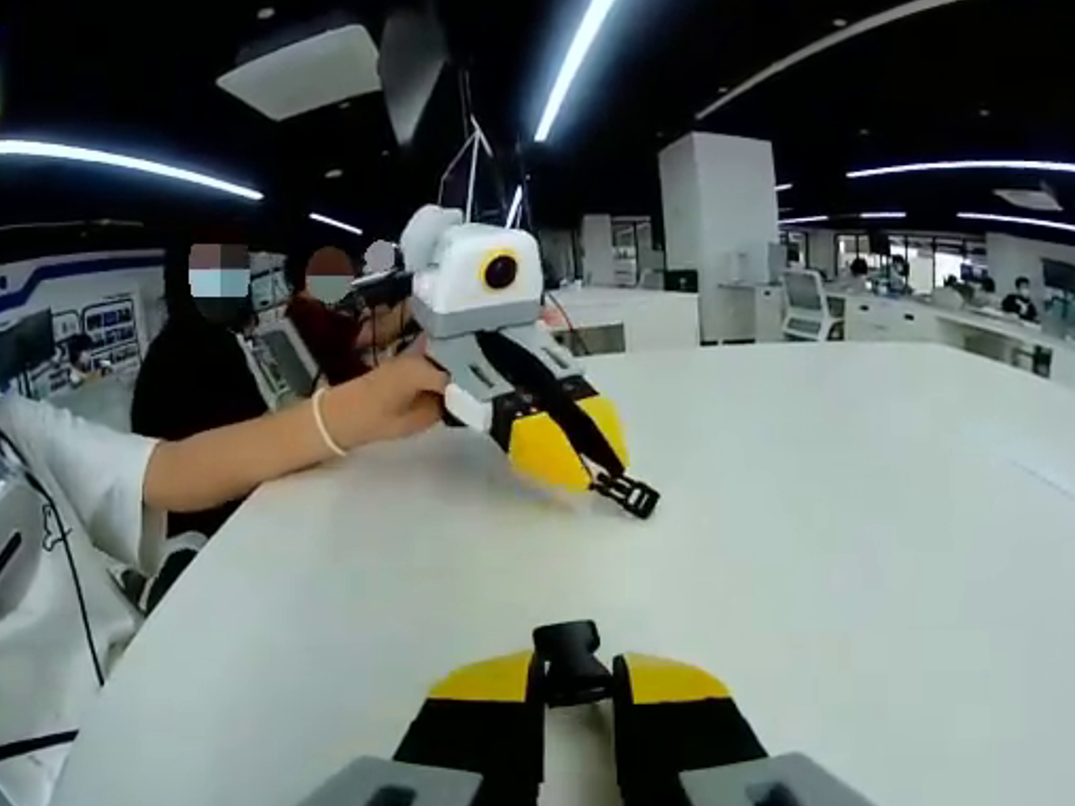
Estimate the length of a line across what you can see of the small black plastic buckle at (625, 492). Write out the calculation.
Actual size ≈ 3.2 cm
Edges: (596, 477), (654, 507)
Size in the image = sqrt((654 - 596)^2 + (507 - 477)^2) = 65 px
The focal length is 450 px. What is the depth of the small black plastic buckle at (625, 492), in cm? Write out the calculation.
Distance from the camera = focal length * actual size / size in the image = 450 * 3.2 / 65 = 22.2 cm
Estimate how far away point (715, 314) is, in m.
4.396
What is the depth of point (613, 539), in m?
0.199
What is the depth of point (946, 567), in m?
0.145
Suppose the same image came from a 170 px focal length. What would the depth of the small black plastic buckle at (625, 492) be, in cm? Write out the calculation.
Distance from the camera = focal length * actual size / size in the image = 170 * 3.2 / 65 = 8.4 cm
